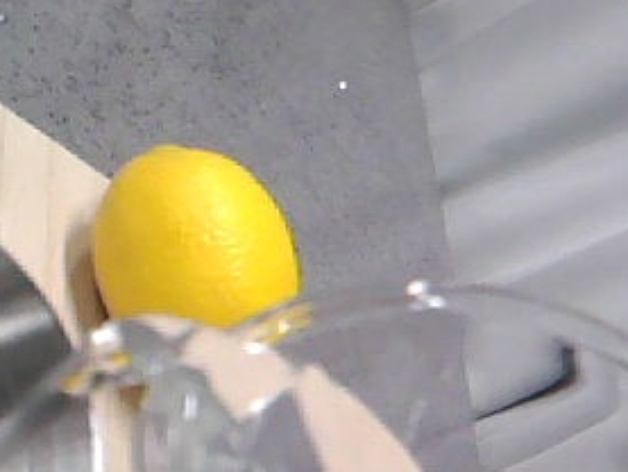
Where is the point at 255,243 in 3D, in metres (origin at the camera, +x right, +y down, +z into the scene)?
(-0.019, 0.003, 0.360)

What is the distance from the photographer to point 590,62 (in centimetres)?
79.9

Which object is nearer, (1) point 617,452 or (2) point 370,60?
(1) point 617,452

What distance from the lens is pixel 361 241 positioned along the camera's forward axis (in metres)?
0.653

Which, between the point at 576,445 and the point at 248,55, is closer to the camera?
the point at 576,445

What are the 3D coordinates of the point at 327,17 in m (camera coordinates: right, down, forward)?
(0.010, -0.145, 0.752)

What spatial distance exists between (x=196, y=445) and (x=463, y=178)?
75.6 centimetres

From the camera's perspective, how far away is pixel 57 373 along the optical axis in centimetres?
13.4

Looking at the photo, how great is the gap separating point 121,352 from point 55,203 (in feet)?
0.861

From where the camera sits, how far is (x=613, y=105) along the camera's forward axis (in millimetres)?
792

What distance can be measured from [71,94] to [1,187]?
0.099 metres

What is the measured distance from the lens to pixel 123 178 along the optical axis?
14.54 inches

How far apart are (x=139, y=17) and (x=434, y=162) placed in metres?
0.359

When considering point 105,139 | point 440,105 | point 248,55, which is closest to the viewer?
point 105,139

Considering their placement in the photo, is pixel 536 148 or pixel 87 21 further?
pixel 536 148

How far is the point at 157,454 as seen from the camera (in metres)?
0.086

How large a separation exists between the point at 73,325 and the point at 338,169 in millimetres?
321

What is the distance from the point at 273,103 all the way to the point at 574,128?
281 millimetres

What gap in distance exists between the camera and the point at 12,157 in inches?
14.69

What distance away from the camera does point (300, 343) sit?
98mm

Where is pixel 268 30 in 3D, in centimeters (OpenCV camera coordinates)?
(-2.5, -11.7, 65.4)

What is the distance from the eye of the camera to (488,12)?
873mm

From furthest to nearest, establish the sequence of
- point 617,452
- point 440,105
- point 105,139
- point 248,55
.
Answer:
point 440,105
point 248,55
point 105,139
point 617,452
